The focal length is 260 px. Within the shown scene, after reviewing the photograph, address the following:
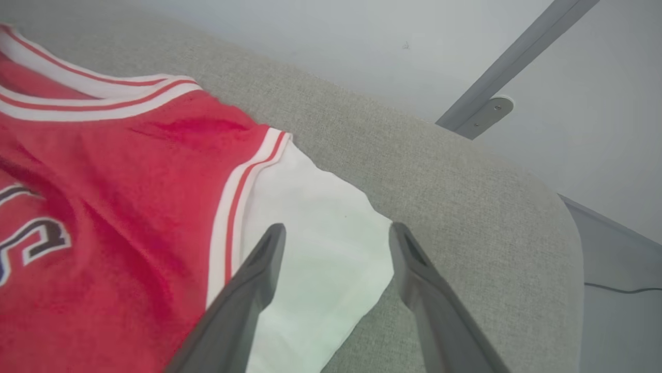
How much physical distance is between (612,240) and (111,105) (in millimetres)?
1150

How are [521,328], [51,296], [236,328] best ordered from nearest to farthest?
[236,328] → [51,296] → [521,328]

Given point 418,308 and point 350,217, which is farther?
point 350,217

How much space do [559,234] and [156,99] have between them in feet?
1.34

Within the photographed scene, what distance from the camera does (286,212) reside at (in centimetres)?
19.6

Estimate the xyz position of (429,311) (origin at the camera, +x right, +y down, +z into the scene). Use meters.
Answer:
(0.028, 0.035, 0.071)

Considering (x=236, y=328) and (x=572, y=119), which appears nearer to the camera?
(x=236, y=328)

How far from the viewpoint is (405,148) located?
0.24m

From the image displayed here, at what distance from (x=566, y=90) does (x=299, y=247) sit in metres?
0.45

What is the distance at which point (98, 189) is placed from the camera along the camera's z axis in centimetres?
17.1

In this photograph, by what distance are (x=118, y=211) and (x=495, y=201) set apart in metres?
0.32

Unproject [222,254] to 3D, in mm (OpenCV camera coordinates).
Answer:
(-74, 48, 175)

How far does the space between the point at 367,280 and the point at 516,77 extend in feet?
1.25

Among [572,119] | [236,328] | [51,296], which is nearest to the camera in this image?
[236,328]

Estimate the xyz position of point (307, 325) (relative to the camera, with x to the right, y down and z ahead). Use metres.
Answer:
(-0.015, 0.096, 0.174)

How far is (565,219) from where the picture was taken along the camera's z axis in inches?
10.81

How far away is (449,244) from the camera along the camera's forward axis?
0.22 metres

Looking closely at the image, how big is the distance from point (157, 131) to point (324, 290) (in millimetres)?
177

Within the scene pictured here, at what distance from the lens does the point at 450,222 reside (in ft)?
0.76

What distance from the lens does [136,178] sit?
0.18m

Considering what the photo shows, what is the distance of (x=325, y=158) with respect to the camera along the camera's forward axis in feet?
0.72

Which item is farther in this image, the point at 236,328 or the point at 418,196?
the point at 418,196

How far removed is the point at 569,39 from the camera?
0.967ft
